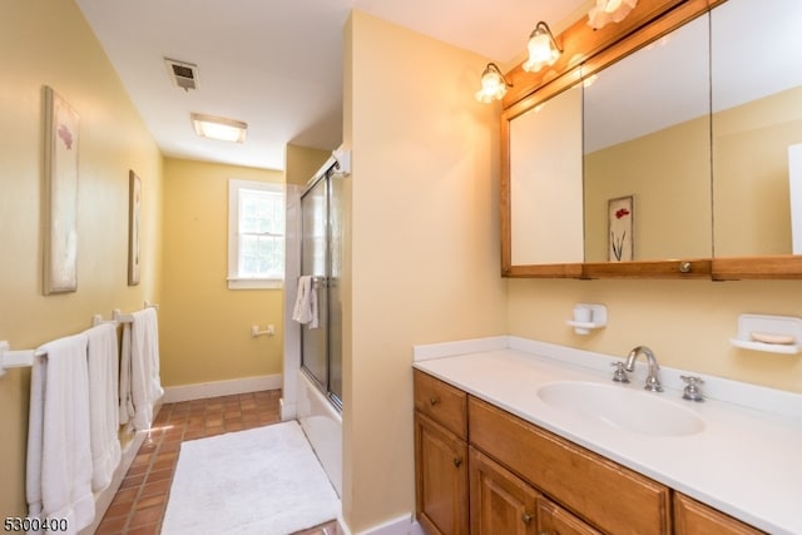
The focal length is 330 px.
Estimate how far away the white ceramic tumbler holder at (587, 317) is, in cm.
145.4
